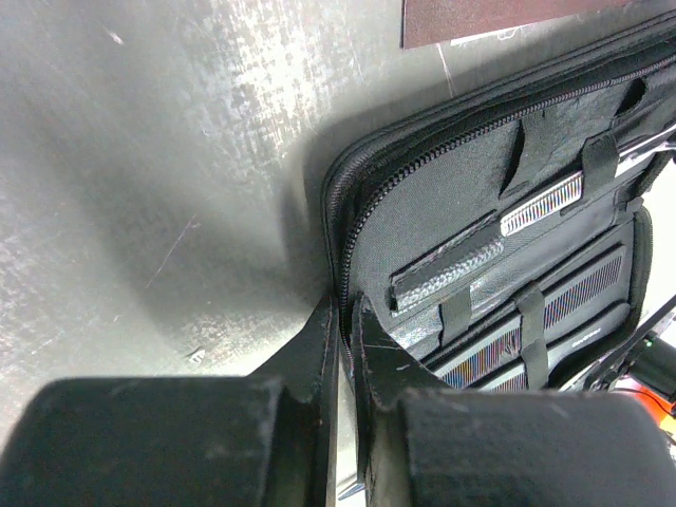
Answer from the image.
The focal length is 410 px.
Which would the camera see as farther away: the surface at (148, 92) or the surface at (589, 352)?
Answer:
surface at (589, 352)
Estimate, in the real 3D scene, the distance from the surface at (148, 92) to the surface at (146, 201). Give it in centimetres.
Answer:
2.4
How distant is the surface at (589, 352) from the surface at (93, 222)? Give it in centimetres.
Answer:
30.5
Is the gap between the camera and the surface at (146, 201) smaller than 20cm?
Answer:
yes
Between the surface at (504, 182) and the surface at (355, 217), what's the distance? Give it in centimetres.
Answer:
6.7
